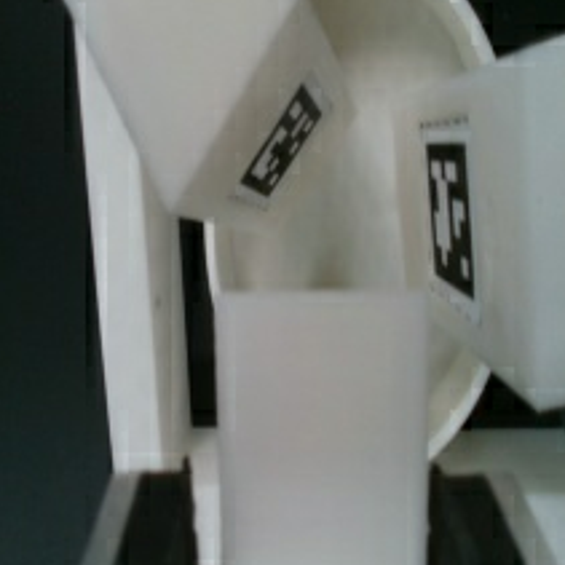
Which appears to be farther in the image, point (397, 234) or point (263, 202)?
point (397, 234)

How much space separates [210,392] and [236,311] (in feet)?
0.40

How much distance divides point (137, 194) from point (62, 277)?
6.5 cm

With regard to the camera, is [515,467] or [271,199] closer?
[271,199]

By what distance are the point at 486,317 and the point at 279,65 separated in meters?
0.05

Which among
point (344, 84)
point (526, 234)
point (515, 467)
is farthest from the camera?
point (515, 467)

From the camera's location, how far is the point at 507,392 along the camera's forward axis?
166 millimetres

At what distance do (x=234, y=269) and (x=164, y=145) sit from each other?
87 millimetres

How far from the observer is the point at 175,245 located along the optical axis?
175 mm

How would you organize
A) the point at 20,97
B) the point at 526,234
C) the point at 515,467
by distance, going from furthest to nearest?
the point at 20,97
the point at 515,467
the point at 526,234

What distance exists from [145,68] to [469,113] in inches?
2.57

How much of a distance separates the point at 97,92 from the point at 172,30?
0.265 ft

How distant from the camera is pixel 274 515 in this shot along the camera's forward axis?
0.07 meters

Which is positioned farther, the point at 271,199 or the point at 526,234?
the point at 271,199

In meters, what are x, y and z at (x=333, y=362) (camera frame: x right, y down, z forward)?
(0.008, 0.007, 0.070)

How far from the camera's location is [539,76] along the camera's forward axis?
0.07m

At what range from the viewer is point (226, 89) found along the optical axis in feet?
0.26

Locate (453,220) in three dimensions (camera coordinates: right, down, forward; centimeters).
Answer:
(4.1, -0.8, 10.1)

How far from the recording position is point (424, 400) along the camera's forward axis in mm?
70

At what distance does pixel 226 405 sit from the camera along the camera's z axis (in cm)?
7.2

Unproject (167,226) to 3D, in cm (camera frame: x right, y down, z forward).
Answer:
(-4.6, -1.3, 16.8)

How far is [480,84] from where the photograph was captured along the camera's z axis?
3.25 inches

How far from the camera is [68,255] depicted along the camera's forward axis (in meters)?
0.19
